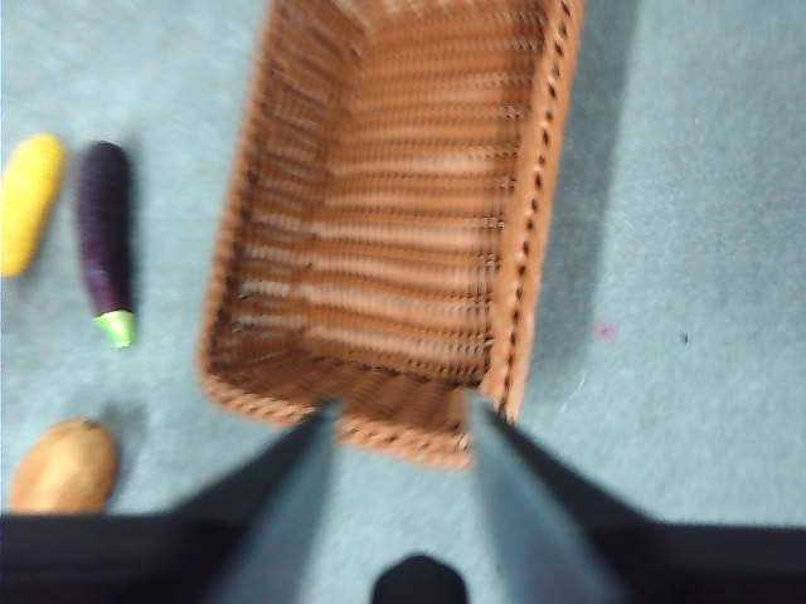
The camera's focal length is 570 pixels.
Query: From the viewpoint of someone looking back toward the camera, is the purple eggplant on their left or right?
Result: Right.
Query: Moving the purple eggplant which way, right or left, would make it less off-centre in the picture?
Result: Right.
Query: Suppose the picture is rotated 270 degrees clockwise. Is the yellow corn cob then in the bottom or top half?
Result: Bottom.
